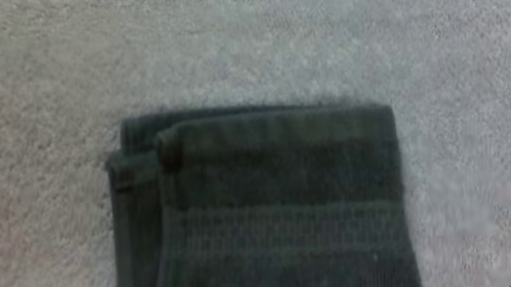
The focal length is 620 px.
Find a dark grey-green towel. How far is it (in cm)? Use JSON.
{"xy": [287, 236], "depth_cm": 29.6}
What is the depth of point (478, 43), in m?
0.32
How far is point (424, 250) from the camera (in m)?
0.30
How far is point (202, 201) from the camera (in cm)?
29.6
